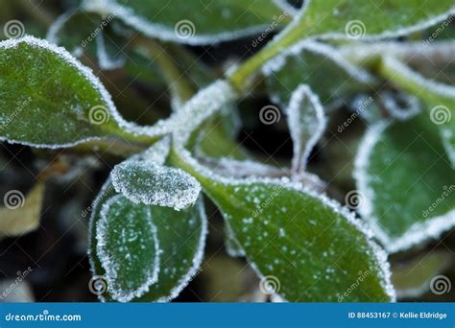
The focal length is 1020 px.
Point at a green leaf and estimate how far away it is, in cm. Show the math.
Location: (297, 240)
Opposite edges: (170, 157), (393, 297)
Apparent span = √((393 - 170)² + (297 - 157)²) = 263 px
Real span ≈ 3.3 cm
Distance = focal length · real span / apparent span = 1020 · 3.3 / 263 = 12.8 cm
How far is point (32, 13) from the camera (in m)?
0.148
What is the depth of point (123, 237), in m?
0.122
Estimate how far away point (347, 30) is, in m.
0.138
